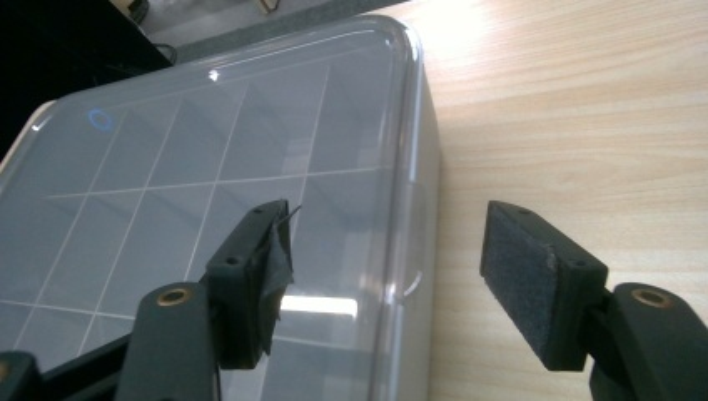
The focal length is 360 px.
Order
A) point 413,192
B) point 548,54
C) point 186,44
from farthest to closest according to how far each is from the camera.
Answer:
point 186,44 > point 548,54 > point 413,192

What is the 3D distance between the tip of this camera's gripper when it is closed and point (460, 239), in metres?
0.11

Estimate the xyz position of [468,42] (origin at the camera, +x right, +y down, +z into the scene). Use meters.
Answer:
(0.082, -0.112, 0.258)

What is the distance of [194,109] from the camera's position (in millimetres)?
249

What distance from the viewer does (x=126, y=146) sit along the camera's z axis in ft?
0.87

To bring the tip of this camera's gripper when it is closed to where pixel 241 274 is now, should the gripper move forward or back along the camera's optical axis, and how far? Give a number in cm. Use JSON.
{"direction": "back", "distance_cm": 4.4}

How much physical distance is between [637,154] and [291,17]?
4.318 ft

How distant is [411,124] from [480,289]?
0.10 metres

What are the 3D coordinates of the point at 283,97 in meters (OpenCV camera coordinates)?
(-0.043, -0.062, 0.220)

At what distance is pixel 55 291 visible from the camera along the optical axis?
0.23 meters

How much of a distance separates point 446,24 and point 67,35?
1165 millimetres

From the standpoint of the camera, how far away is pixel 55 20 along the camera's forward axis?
96.8 cm

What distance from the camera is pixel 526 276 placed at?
3.20 inches

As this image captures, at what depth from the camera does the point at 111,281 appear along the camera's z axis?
0.714 ft

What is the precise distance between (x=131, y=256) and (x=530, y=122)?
0.835 ft

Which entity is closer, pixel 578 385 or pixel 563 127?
pixel 578 385

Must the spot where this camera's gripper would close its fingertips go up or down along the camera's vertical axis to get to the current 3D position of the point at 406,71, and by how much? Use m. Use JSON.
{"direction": "up", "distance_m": 0.067}

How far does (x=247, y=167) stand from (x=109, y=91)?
17.2cm

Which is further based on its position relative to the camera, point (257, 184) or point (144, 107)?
point (144, 107)

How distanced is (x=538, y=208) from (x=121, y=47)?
50.55 inches

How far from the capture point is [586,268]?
6.8cm

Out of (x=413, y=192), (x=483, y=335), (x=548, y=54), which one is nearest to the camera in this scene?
(x=413, y=192)

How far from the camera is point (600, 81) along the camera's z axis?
0.21 metres

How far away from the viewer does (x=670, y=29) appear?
207mm

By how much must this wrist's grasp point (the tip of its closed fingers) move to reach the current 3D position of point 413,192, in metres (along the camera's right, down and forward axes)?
(0.015, -0.009, 0.035)

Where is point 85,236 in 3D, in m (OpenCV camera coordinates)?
(-0.179, 0.024, 0.241)

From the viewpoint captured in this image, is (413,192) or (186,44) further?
(186,44)
